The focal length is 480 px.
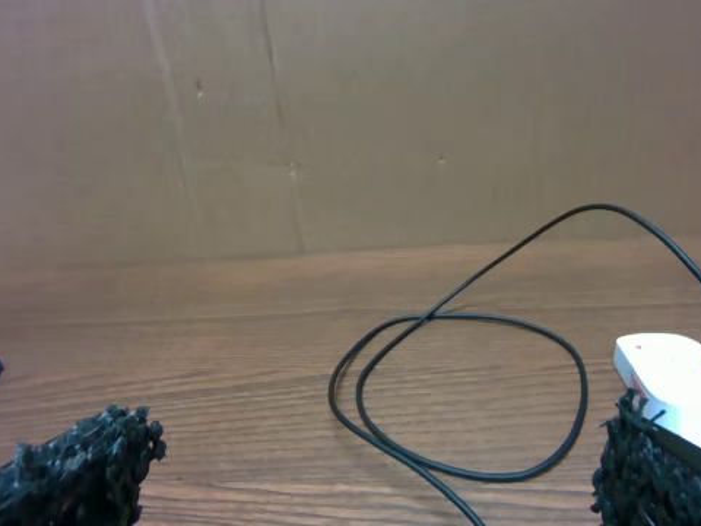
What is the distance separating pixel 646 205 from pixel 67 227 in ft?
2.608

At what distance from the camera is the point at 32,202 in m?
0.708

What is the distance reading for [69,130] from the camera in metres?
0.654

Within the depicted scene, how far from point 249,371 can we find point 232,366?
22mm

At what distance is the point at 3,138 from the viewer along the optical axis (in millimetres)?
674

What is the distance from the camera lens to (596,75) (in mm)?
516

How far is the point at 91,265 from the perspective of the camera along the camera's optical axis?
2.417 ft

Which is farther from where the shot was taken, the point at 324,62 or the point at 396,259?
the point at 396,259

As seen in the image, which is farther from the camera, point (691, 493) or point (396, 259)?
point (396, 259)

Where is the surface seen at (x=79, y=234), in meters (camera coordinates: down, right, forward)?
(-0.042, -0.396, 0.717)

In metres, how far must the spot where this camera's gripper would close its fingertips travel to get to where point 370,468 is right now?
0.250

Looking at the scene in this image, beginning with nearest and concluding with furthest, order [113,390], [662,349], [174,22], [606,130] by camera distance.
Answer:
[662,349]
[113,390]
[606,130]
[174,22]

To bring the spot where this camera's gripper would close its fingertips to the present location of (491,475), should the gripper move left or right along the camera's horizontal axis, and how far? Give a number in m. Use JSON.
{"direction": "right", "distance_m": 0.085}

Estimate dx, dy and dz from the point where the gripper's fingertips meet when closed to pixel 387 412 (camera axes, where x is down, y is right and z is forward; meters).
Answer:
(0.081, 0.024, 0.271)

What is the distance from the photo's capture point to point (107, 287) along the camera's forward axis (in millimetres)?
664

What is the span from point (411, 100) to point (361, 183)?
0.121 meters

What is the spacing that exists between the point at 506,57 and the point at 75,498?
1.864 feet

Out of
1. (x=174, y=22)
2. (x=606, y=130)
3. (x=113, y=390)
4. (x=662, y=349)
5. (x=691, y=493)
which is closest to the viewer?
(x=691, y=493)

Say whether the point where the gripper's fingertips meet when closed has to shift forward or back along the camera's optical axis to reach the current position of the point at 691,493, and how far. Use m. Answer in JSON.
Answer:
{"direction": "back", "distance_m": 0.027}

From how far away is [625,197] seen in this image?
56.7 cm

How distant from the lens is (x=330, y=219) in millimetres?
644

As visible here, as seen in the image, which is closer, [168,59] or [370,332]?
[370,332]

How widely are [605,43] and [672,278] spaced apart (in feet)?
0.874

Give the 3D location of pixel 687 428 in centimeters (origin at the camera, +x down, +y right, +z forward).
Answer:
(9.8, 20.0, 26.7)

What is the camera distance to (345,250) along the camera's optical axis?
0.660 metres

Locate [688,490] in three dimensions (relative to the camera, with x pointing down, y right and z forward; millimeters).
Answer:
(34, 51, 68)

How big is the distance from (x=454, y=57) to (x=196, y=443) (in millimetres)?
472
